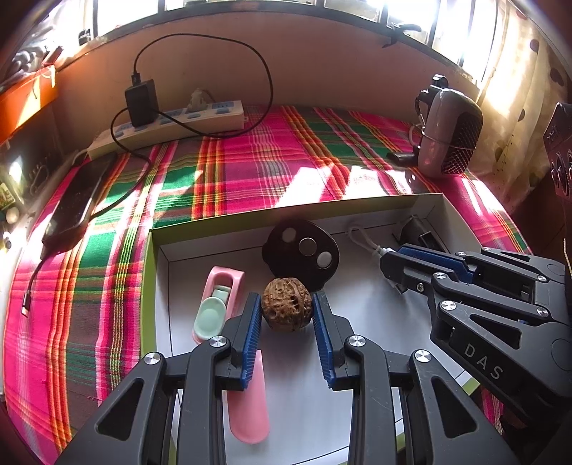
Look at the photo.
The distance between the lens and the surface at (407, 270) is 12 cm.
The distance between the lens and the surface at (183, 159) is 22 cm.
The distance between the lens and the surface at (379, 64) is 31 cm.
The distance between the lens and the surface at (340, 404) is 9 cm.
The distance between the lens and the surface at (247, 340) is 8 cm.
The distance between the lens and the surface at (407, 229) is 15 cm.
